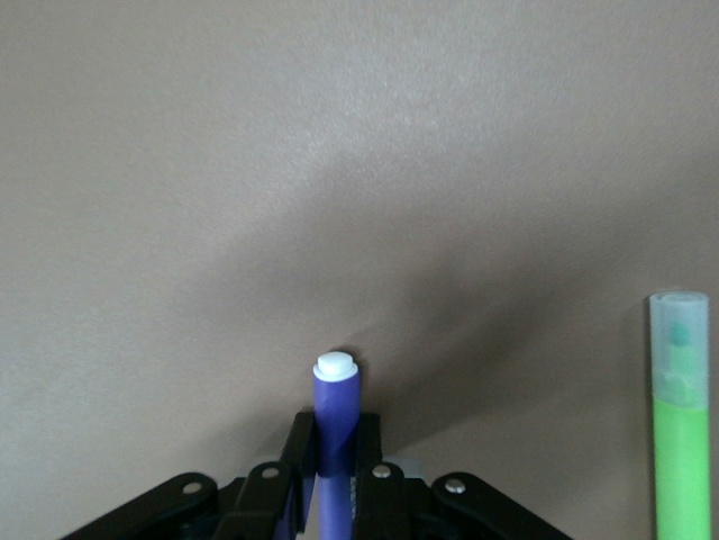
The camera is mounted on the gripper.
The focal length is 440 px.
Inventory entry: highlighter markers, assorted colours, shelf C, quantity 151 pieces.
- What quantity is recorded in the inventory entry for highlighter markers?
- 151 pieces
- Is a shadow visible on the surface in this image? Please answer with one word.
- Yes
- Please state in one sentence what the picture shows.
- The picture shows a black gripper around a purple pen-like object with a white tip, with a bright green marker to the right on a plain surface.
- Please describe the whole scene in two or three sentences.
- A plain greyish-beige surface fills most of the view, with a soft dark shadow falling across it. At the bottom, the black jaws of a gripper are positioned on either side of a purple, white-ended pen-like object. A bright green marker with a translucent cap stands out near the right edge.
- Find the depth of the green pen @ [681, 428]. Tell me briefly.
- About 150 millimetres from the camera.
